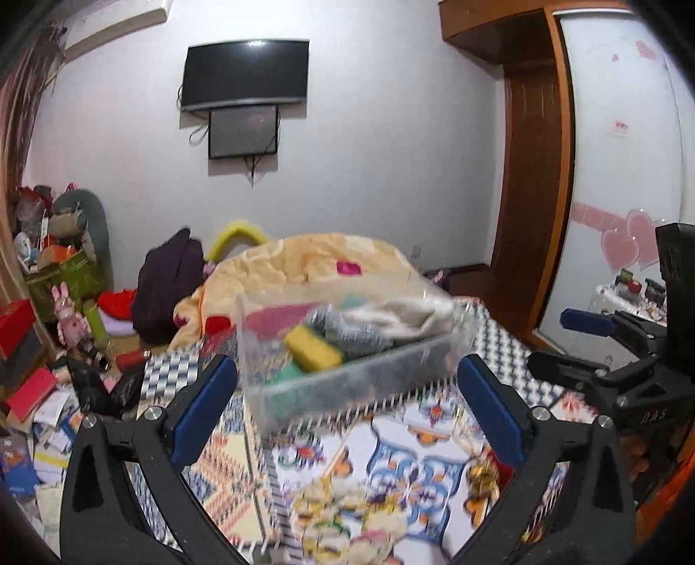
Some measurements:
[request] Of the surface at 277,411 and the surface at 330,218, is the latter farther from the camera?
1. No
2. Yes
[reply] 2
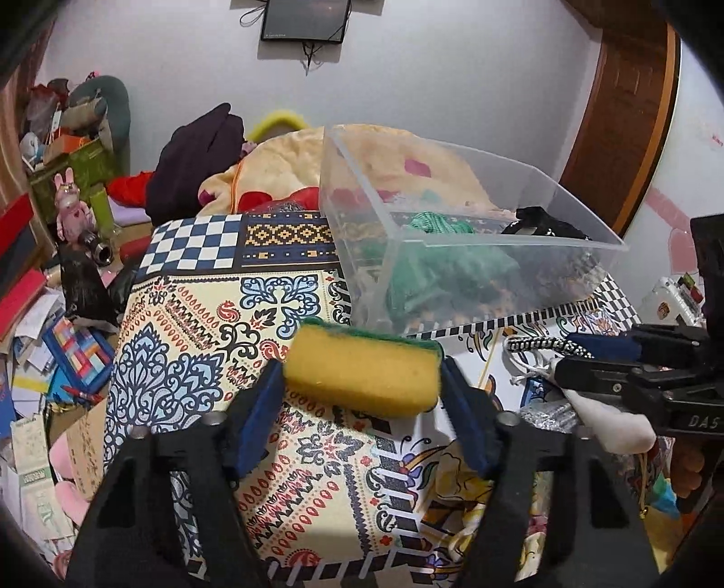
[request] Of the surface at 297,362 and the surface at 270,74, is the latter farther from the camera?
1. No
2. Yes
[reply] 2
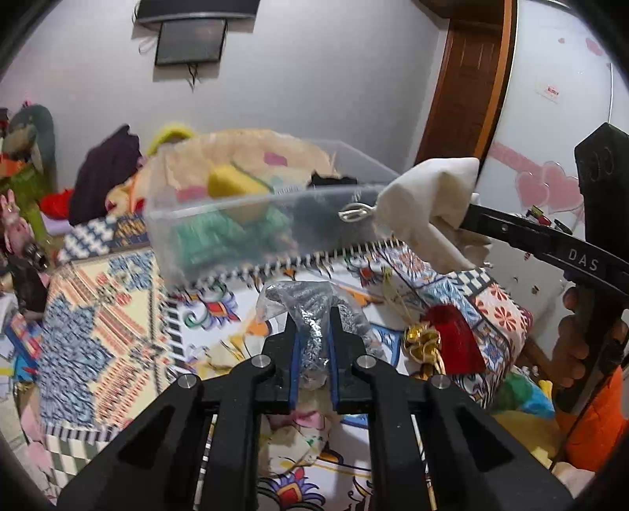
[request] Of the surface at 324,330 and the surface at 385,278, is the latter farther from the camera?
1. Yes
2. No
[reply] 1
